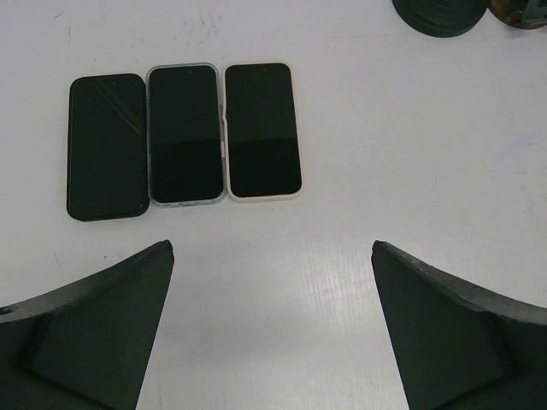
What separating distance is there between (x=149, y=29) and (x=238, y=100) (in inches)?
5.42

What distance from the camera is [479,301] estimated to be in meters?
0.081

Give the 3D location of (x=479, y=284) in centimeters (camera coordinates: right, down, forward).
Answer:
(19.9, 7.2, 32.4)

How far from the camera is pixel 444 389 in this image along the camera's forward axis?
0.086m

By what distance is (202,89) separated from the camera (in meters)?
0.345

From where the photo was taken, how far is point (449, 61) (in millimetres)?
378

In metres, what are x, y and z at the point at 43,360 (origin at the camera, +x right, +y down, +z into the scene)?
(-0.047, 0.030, 0.067)

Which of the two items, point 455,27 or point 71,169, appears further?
point 455,27

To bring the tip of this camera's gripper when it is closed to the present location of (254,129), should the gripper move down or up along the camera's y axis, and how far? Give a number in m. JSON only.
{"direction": "up", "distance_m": 0.099}

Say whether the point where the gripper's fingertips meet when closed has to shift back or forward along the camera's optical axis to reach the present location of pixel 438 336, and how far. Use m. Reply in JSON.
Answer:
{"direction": "back", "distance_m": 0.060}

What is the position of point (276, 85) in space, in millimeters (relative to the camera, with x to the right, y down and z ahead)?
(1, -130, 350)

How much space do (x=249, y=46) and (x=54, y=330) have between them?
1.197 feet

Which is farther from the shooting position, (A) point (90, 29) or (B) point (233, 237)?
(A) point (90, 29)

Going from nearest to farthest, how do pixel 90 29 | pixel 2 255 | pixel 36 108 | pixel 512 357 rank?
pixel 512 357 < pixel 2 255 < pixel 36 108 < pixel 90 29

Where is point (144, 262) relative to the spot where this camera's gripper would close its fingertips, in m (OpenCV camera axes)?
(-0.045, 0.001, -0.032)

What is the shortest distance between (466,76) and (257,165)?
0.260 metres

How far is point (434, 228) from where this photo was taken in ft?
1.097

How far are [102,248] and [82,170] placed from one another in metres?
0.078

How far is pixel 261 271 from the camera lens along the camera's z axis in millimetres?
318

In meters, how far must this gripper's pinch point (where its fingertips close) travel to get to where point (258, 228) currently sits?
0.177

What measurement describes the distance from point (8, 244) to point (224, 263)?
0.668ft

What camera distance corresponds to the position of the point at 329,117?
35.5 cm

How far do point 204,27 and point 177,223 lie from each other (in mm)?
224

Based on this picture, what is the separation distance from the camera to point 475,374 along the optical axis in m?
0.073

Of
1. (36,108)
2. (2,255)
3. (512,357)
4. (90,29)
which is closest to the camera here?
(512,357)

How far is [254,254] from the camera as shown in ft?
1.051

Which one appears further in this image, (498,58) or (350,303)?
(498,58)
